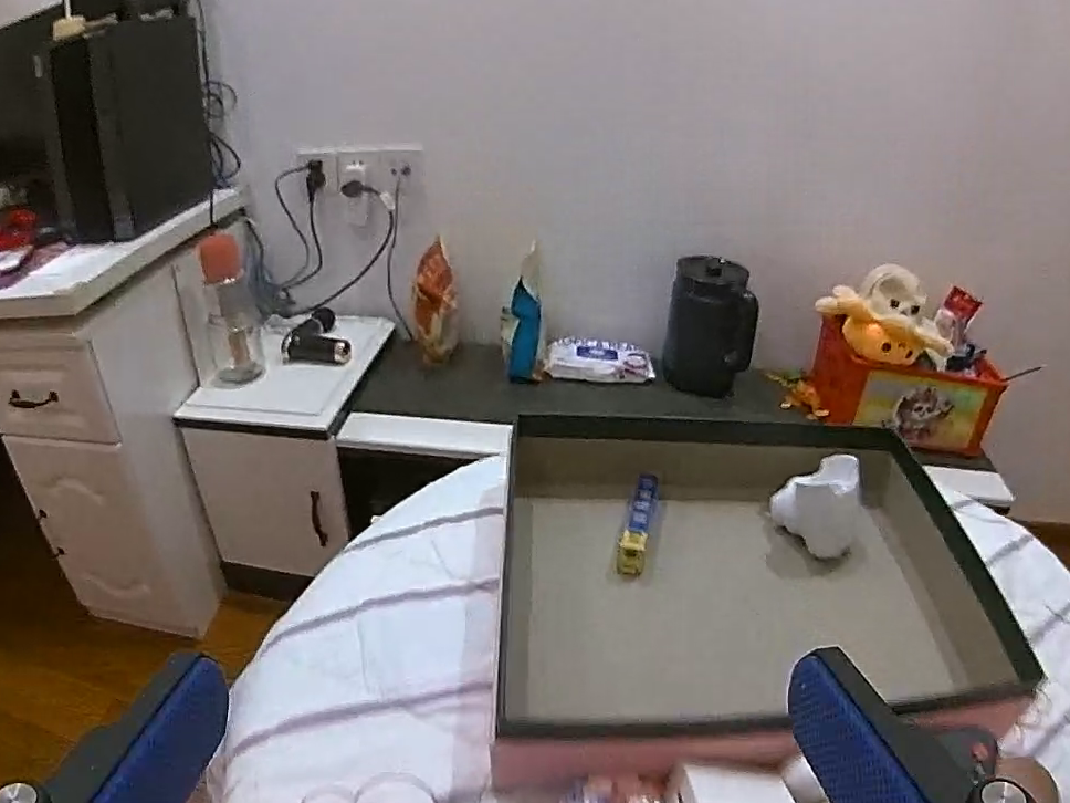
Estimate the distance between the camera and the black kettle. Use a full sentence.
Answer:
The estimated depth of the black kettle from the camera is 42.7 in.
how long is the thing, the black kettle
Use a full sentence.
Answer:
The estimate for the length of the black kettle is 9.5 in.
